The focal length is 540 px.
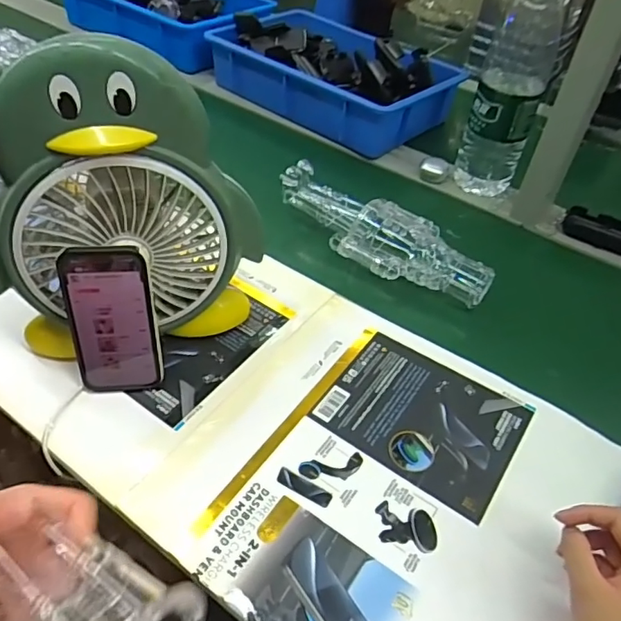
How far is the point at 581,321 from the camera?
0.88m

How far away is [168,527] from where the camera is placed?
1.486 feet

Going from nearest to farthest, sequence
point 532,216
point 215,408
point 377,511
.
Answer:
point 377,511 → point 215,408 → point 532,216

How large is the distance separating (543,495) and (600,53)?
19.34 inches

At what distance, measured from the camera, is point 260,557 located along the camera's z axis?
43.9 centimetres

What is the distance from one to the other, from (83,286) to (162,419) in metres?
0.15

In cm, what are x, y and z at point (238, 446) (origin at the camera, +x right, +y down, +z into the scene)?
(-6.7, 12.8, 50.7)

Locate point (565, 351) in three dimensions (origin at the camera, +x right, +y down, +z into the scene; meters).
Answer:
(0.439, 0.071, 0.931)

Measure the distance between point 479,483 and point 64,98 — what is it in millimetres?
479

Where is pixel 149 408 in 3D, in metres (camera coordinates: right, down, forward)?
(-0.157, 0.096, 0.529)

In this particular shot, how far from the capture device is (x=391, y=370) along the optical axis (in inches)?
23.01

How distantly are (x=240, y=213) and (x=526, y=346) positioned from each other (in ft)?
2.19

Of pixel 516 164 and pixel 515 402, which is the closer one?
pixel 515 402

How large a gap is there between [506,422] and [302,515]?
22.7 cm

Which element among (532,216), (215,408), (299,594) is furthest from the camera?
(532,216)

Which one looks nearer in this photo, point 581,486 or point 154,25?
point 581,486

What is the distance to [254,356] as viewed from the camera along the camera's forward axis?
0.59 m

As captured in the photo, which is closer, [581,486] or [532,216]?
[581,486]

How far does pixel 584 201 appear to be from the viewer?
1.17 m

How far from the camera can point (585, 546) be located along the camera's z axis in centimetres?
38.5

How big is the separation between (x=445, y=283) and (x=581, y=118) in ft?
0.89

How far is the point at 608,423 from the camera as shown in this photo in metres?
0.88

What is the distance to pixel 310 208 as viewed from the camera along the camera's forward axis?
0.74m
